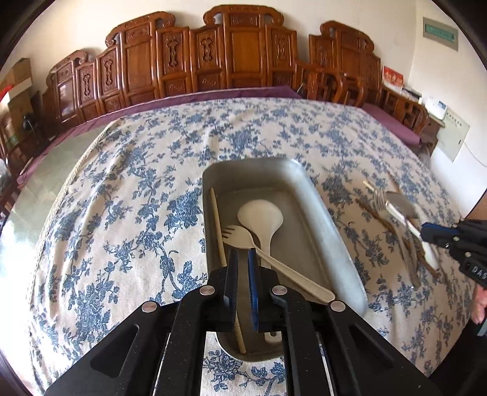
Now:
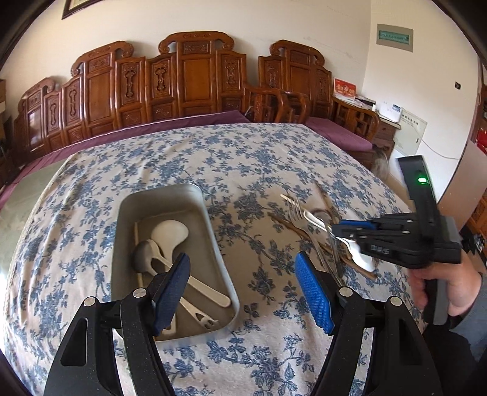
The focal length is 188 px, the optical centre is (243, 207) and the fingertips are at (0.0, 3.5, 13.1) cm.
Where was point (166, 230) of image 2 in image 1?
[262, 212]
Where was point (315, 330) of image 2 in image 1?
[398, 323]
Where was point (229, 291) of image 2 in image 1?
[342, 287]
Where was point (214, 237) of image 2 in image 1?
[327, 223]
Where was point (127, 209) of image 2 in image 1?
[208, 182]
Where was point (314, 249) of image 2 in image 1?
[397, 243]
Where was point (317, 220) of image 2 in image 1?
[397, 213]
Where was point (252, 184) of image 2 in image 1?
[334, 166]
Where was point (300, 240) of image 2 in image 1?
[386, 232]
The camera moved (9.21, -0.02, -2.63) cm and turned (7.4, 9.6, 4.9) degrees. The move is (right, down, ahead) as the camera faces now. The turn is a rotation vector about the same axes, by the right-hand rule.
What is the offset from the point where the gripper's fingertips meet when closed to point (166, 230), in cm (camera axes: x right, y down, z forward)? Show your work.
In image 1: (262, 212)
Lens distortion: too large to triangulate
Estimated depth ≈ 23.7 cm
Right of the camera ≈ -10.4 cm
Down from the camera ≈ 3.2 cm
From the fingertips = (right, down, depth) − fingertips = (-10.4, 3.2, 23.7) − (0.0, 3.5, 13.1) = (-10.4, -0.3, 10.6) cm
Is that point where the fingertips would close? no
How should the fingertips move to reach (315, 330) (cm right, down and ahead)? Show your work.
In image 1: (398, 323)
Lens distortion: too large to triangulate
Estimated depth ≈ 17.1 cm
Right of the camera ≈ 8.4 cm
Down from the camera ≈ 14.3 cm
From the fingertips = (right, down, depth) − fingertips = (8.4, 14.3, 17.1) − (0.0, 3.5, 13.1) = (8.4, 10.8, 4.0) cm
Is that point where the fingertips would close? no
